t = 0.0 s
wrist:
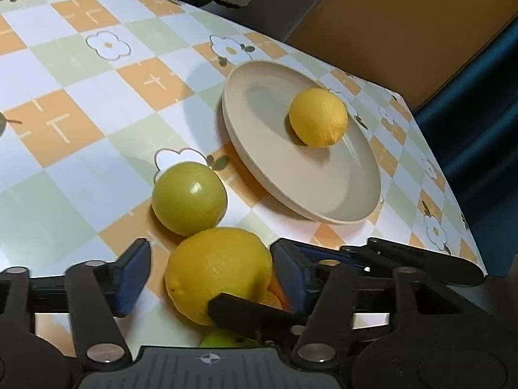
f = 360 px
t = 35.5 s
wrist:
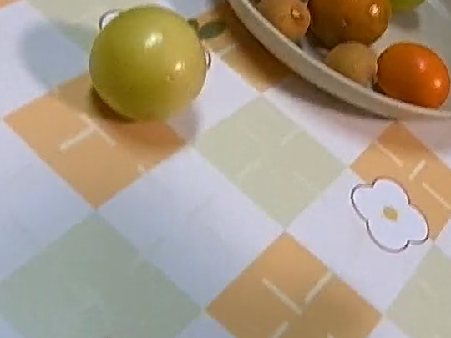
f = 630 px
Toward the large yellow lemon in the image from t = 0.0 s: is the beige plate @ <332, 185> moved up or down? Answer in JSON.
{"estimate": "up"}
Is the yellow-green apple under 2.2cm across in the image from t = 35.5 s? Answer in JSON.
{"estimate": false}
